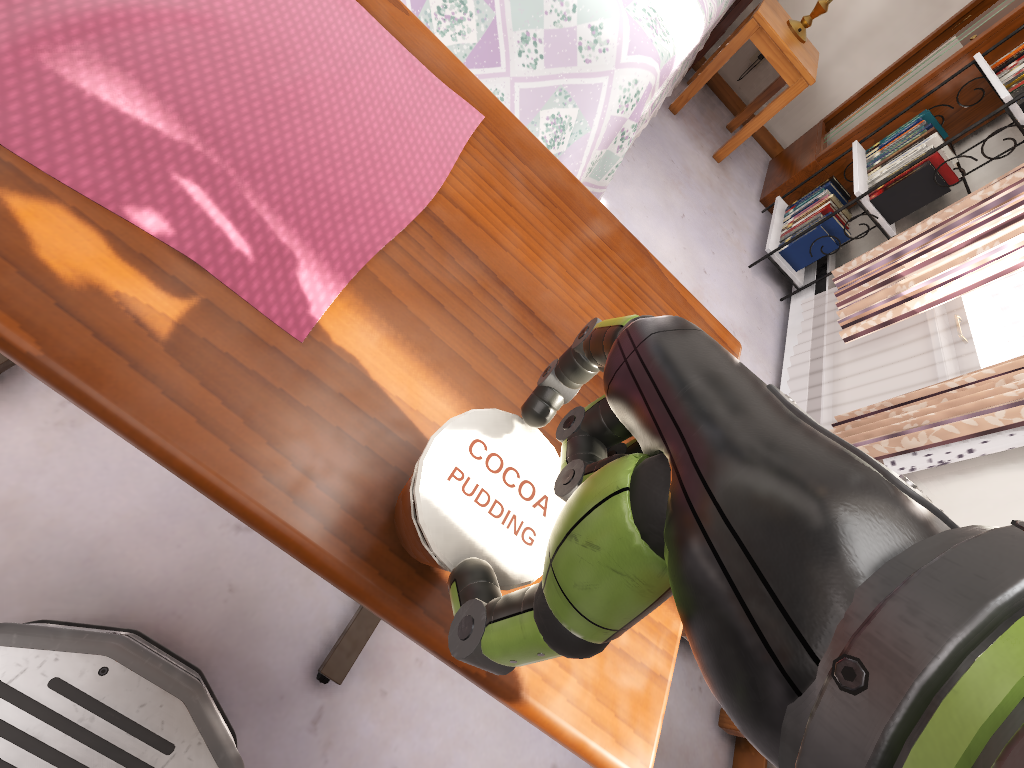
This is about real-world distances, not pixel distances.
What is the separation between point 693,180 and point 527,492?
256.3 cm

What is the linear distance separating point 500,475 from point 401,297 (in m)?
0.14

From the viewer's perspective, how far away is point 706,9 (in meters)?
1.44

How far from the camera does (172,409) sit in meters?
0.20

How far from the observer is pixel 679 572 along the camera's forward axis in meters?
0.08

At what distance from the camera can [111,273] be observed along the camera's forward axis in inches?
8.09

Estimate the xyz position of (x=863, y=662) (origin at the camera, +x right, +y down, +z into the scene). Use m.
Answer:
(0.040, 0.032, 0.054)

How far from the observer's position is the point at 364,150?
30.7 cm

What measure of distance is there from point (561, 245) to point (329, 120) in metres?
0.18

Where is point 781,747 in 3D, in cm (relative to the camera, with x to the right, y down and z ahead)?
(3.6, 4.8, 6.3)

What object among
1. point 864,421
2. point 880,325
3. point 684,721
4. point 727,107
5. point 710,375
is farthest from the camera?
point 727,107

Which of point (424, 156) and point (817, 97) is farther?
point (817, 97)

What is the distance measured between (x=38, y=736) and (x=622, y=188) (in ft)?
6.88

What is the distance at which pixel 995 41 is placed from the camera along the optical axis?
1940mm

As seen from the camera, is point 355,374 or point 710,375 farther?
point 355,374

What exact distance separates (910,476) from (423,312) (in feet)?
5.18

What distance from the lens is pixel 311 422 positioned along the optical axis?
0.740 feet

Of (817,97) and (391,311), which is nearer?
(391,311)

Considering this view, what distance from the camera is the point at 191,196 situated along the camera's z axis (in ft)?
0.78

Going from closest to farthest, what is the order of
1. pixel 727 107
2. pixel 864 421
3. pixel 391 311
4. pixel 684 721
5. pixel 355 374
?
pixel 355 374 → pixel 391 311 → pixel 684 721 → pixel 864 421 → pixel 727 107

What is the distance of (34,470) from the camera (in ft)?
2.35

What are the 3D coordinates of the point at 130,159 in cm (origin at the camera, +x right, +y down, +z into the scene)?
(-18.3, -10.8, 22.8)

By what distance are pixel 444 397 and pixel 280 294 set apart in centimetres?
9.9
